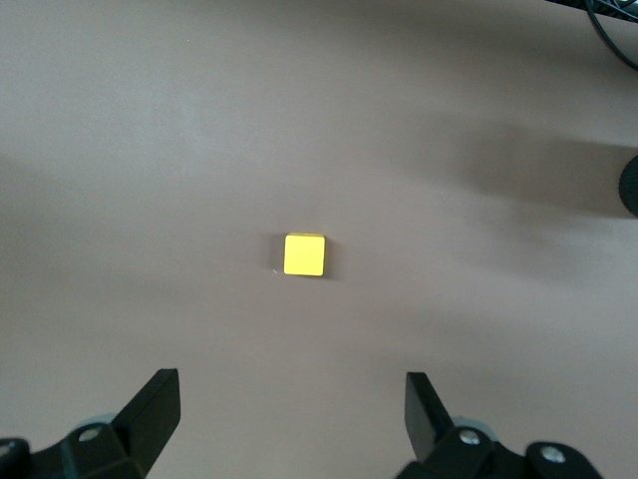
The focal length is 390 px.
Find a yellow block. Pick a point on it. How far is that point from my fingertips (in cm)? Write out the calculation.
Where the fingertips would meet: at (296, 381), depth ≈ 16.4 cm
Yellow block: at (304, 249), depth ≈ 49.1 cm
Forward = object depth - fingertip depth = 49.1 - 16.4 = 32.7 cm
Right of the fingertips ≈ -1.1 cm
Down from the fingertips ≈ -4.8 cm
Total distance = sqrt(forward^2 + right^2 + down^2) = sqrt(32.7^2 + (-1.1)^2 + (-4.8)^2) = 33.1 cm
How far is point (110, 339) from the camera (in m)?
0.555
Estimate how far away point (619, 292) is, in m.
0.531
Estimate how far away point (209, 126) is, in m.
0.525
